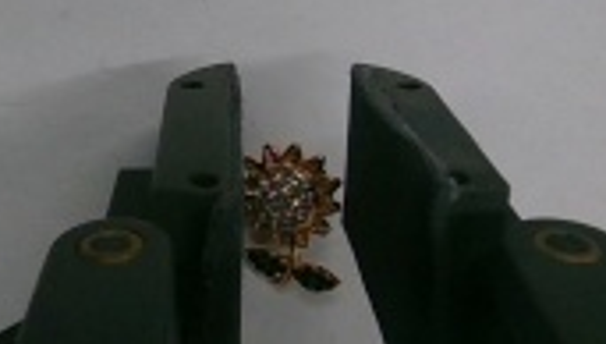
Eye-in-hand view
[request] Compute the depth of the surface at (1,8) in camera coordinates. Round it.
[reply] Maybe 0.10 meters.
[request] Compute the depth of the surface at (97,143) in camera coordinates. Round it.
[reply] Maybe 0.11 meters.
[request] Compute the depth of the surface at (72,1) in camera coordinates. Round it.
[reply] Maybe 0.11 meters.
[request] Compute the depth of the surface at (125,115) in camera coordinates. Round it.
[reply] Maybe 0.11 meters.
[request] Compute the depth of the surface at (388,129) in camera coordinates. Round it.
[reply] Maybe 0.09 meters.
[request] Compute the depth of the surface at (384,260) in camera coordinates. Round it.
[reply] Maybe 0.09 meters.
